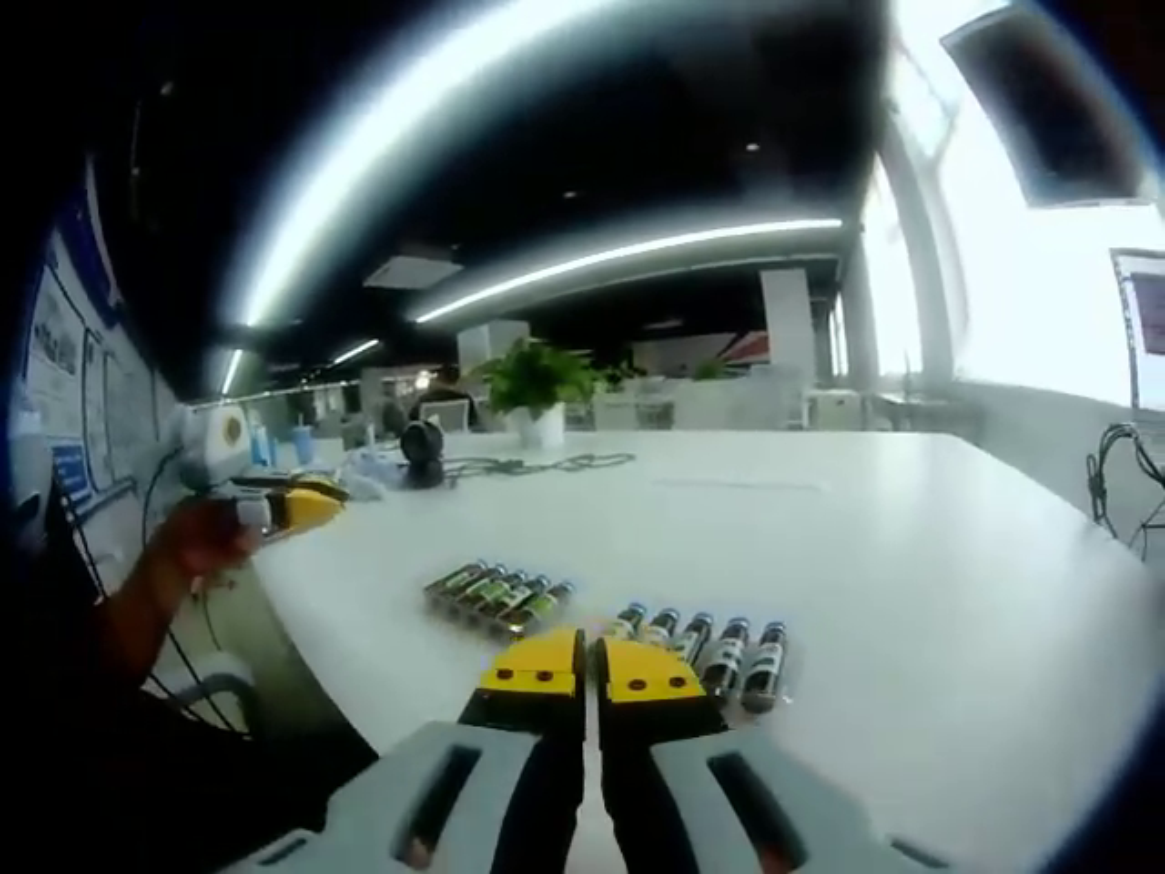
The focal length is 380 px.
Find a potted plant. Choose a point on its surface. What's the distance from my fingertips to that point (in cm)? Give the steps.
Where the fingertips would meet: pixel (632, 602), depth ≈ 12.8 cm
Potted plant: pixel (539, 377), depth ≈ 104.1 cm
Forward = object depth - fingertip depth = 104.1 - 12.8 = 91.3 cm
Right of the fingertips ≈ -17.9 cm
Down from the fingertips ≈ -24.4 cm
Distance = √(forward² + right² + down²) = √(91.3² + (-17.9)² + (-24.4)²) = 96.2 cm
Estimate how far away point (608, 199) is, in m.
3.19
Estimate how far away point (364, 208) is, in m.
2.49
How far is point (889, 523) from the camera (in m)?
0.35
